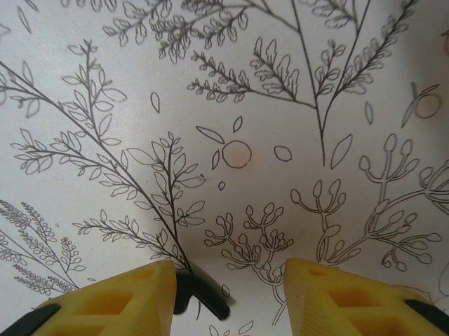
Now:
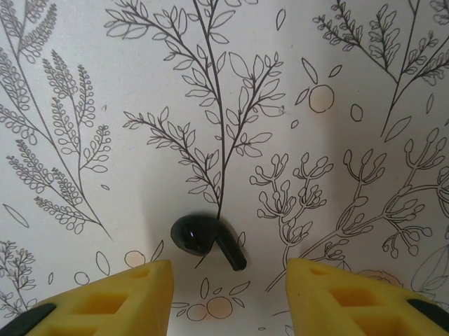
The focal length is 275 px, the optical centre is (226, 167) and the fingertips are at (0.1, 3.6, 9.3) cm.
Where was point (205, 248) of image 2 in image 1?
[180, 308]
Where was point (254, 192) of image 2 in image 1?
[216, 252]
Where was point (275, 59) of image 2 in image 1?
[170, 138]
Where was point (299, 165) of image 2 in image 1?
[246, 218]
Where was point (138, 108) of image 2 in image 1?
[81, 217]
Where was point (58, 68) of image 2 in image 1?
[9, 209]
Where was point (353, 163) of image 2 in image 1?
[304, 199]
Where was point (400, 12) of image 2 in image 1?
[280, 38]
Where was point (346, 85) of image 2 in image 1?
[257, 132]
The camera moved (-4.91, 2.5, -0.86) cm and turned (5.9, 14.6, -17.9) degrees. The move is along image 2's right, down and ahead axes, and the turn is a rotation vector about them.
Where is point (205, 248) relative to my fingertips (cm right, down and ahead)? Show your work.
In image 1: (180, 308)
Lens distortion: small
Without the rotation = (180, 308) rotated by (-5.9, -14.6, 17.9) degrees = (43, 326)
Disparity in x = 43 - 205 = -162 px
Pixels from centre = 43 - 226 = -183 px
Depth = (focal length * move right - pixels from centre * move ahead) / disparity = (275 * (-4.91) - (-183) * (-0.86)) / (-162) = (-1350.25 - 157.38) / (-162) = -1507.63 / (-162) = 9.3 cm
Right of the camera = (x - centre x) * depth / focal length = (205 - 226) * 9.3 / 275 = -0.7 cm
Down from the camera = (y - centre y) * depth / focal length = (248 - 167) * 9.3 / 275 = 2.7 cm
Offset = (right, down, depth) - fingertips = (-0.7, 2.7, 9.3) - (0.1, 3.6, 9.3) = (-0.8, -0.9, 0.0) cm
Would the fingertips close on that exact spot? yes
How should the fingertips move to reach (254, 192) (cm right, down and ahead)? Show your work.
In image 1: (216, 252)
Lens distortion: small
Without the rotation = (216, 252) rotated by (-5.9, -14.6, 17.9) degrees = (109, 270)
Disparity in x = 109 - 254 = -145 px
Pixels from centre = 109 - 226 = -117 px
Depth = (focal length * move right - pixels from centre * move ahead) / disparity = (275 * (-4.91) - (-117) * (-0.86)) / (-145) = (-1350.25 - 100.62) / (-145) = -1450.87 / (-145) = 10.0 cm
Right of the camera = (x - centre x) * depth / focal length = (254 - 226) * 10.0 / 275 = 1.0 cm
Down from the camera = (y - centre y) * depth / focal length = (192 - 167) * 10.0 / 275 = 0.9 cm
Offset = (right, down, depth) - fingertips = (1.0, 0.9, 10.0) - (0.1, 3.6, 9.3) = (0.9, -2.7, 0.7) cm
Would the fingertips close on that exact spot? no
